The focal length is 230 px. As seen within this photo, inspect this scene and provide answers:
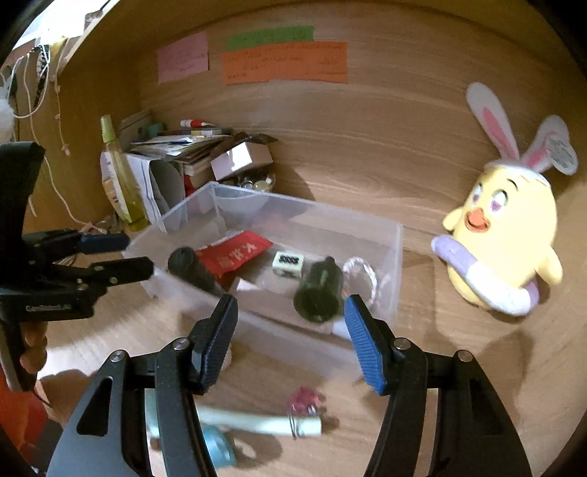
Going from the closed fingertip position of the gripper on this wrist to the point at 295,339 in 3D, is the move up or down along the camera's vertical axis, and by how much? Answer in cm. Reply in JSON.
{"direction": "down", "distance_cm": 2.5}

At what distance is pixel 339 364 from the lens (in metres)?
0.141

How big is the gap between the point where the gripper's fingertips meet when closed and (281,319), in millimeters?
93

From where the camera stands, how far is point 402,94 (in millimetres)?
222

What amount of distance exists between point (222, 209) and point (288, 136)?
0.153 metres

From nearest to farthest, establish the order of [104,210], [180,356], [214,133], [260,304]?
1. [180,356]
2. [260,304]
3. [214,133]
4. [104,210]

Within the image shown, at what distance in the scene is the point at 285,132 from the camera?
326 millimetres

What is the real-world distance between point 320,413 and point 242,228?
0.261 m

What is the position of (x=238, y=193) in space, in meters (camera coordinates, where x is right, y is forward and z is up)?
(-0.067, 0.288, 0.066)

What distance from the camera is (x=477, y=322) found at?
0.192 m

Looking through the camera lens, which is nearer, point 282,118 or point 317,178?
point 282,118

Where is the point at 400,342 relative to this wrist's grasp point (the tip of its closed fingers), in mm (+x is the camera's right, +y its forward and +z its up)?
(41, -56, -1)

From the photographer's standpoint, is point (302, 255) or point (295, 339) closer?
point (295, 339)

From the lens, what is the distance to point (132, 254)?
0.197m

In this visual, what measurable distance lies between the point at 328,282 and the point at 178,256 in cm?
12.8

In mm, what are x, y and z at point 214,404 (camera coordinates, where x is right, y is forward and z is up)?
(-65, 152, -139)

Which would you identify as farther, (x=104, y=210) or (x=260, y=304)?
(x=104, y=210)

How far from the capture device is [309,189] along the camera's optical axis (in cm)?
37.2

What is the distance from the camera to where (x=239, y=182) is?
333mm

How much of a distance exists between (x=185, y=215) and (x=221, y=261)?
0.258ft

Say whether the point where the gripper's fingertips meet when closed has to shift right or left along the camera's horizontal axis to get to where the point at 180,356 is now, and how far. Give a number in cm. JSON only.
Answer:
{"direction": "left", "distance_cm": 3.9}

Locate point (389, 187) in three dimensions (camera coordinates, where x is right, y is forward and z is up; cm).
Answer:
(15.1, 31.2, 8.4)

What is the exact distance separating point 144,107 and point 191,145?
29.9cm

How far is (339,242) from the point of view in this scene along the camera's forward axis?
0.888 ft

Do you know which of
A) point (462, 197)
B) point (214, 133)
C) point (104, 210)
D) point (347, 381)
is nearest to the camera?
point (347, 381)

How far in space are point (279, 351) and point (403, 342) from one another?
11.9 cm

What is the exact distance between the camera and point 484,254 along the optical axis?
16.4cm
